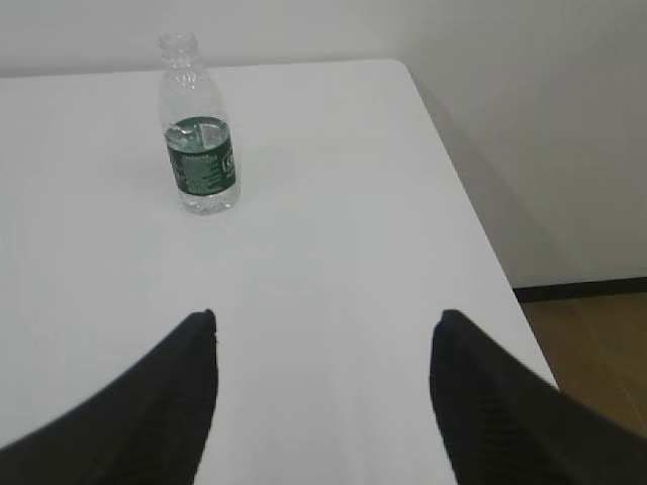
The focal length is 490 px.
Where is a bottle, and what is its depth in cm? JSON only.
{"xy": [192, 111], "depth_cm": 42.6}
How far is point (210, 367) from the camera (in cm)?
11.2
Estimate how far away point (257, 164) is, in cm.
56.4
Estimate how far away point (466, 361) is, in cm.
9.9
